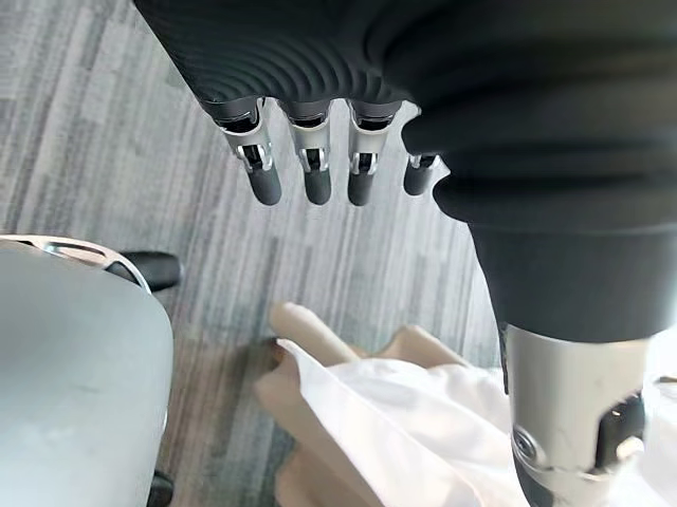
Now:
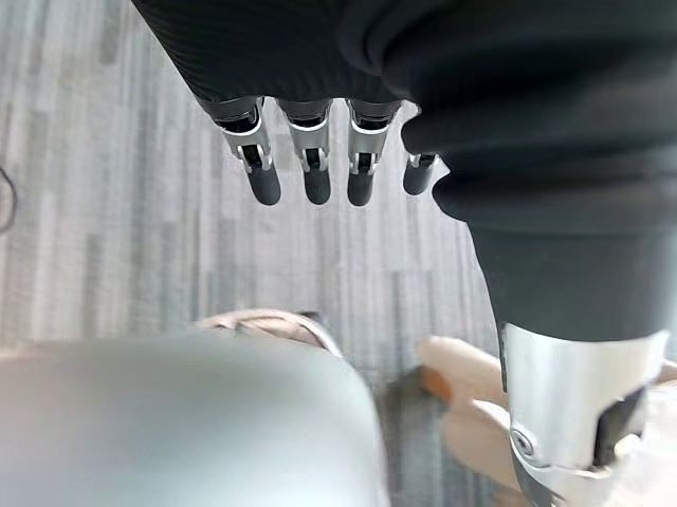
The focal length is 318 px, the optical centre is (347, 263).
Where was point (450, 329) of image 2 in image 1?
[315, 307]
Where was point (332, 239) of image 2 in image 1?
[215, 183]
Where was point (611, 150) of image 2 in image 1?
on the gripper
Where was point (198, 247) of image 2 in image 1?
[36, 142]
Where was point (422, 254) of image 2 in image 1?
[308, 227]
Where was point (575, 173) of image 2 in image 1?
on the gripper
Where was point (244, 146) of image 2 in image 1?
on the gripper
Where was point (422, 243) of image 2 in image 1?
[311, 216]
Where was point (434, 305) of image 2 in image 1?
[306, 280]
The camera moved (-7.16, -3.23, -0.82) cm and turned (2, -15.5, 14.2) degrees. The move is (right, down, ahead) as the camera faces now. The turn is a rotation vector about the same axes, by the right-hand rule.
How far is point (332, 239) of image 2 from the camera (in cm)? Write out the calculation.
Match in image 1: (215, 183)
Lens distortion: small
With the camera's turn undone = (215, 183) rotated by (-2, 15.5, -14.2) degrees = (295, 222)
Parallax in x = 295 - 332 = -37 px
Pixels from centre = 295 - 347 = -52 px
Depth = (focal length × move right - pixels from centre × move ahead) / parallax = (318 × (-7.16) - (-52) × (-0.82)) / (-37) = (-2276.88 - 42.64) / (-37) = -2319.52 / (-37) = 62.7 cm
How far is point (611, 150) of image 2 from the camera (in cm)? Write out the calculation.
Match in image 1: it moves with the camera, so can't triangulate
Depth by eye ≈ 4.9 cm
